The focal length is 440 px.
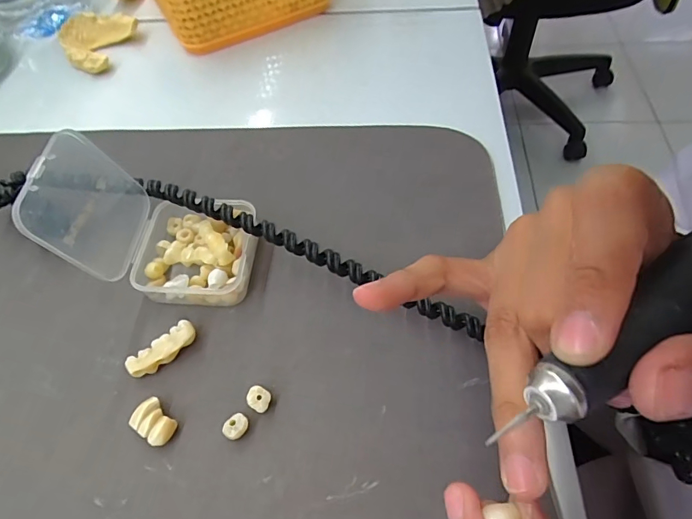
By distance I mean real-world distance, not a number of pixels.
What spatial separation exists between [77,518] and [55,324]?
0.093 meters

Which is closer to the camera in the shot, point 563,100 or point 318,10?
point 318,10

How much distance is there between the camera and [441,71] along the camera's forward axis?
361 mm

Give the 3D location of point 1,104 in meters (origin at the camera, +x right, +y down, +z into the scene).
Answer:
(-0.308, -0.139, 0.382)

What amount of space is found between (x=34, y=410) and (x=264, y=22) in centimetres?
30.0

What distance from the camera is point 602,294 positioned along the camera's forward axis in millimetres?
109

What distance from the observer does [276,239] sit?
21.4cm

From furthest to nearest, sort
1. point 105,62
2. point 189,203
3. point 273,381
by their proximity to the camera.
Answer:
point 105,62 > point 189,203 > point 273,381

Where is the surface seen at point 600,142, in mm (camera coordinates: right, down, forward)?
(768, -353, 1340)

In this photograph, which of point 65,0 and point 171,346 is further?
point 65,0

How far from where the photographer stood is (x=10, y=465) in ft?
0.573

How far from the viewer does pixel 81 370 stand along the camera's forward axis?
200mm

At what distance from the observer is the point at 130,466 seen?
174 mm

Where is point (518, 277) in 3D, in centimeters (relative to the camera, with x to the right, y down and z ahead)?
(5.8, 0.6, 14.8)

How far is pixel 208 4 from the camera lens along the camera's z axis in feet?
1.012

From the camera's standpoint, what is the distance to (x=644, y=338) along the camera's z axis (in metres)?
0.116

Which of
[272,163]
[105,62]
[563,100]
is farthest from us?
[563,100]

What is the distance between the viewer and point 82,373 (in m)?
0.199

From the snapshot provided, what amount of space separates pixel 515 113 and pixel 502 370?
4.822ft

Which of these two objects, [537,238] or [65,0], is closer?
[537,238]

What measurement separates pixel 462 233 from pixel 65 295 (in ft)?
0.679

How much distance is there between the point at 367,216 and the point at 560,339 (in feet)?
0.467

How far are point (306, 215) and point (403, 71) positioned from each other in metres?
0.191
